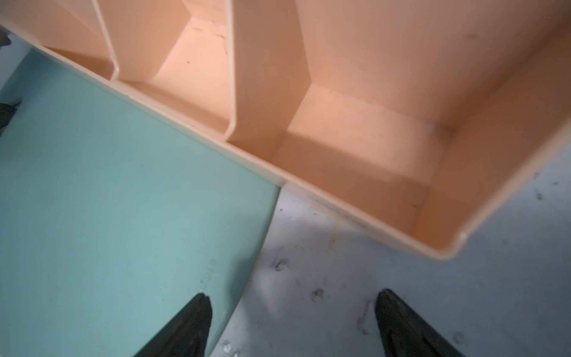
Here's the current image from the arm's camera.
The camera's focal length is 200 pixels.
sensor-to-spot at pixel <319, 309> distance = 98 millimeters
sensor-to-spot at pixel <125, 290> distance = 129 millimeters
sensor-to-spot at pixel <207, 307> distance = 93 millimeters
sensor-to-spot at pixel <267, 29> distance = 72 millimeters
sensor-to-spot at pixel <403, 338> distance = 73 millimeters
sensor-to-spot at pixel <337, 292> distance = 98 millimeters
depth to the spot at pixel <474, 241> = 90 millimeters
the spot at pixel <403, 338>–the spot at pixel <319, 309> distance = 37 millimeters
